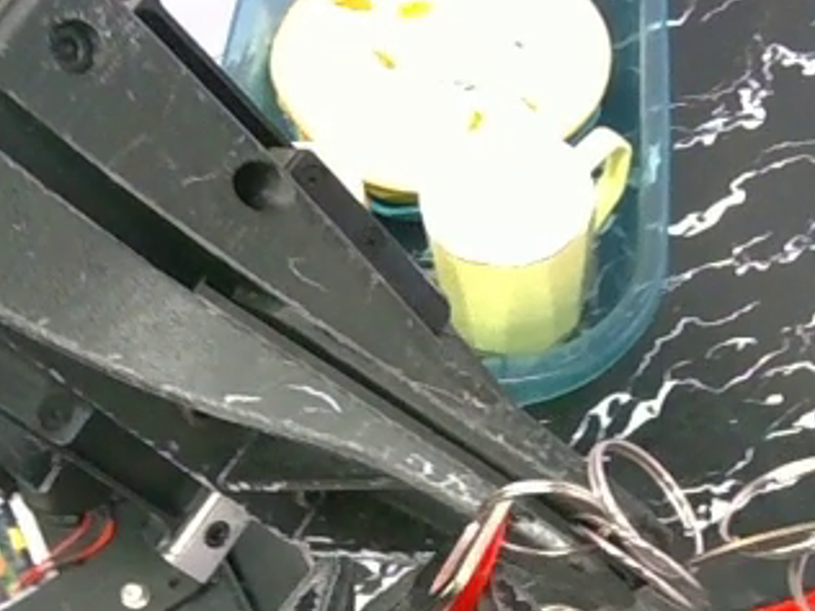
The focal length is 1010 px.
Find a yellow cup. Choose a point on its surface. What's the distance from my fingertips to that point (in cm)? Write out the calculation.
Where the fingertips would meet: pixel (410, 583), depth ~ 14.9 cm
Yellow cup: pixel (519, 202), depth ~ 47.2 cm
Ahead = object depth - fingertip depth = 47.2 - 14.9 = 32.3 cm
Right of the fingertips ~ 4.7 cm
Down from the fingertips ~ -13.6 cm
Straight-line distance = sqrt(ahead**2 + right**2 + down**2) = sqrt(32.3**2 + 4.7**2 + (-13.6)**2) = 35.4 cm
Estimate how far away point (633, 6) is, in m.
0.574
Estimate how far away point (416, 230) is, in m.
0.612
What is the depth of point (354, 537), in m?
0.191
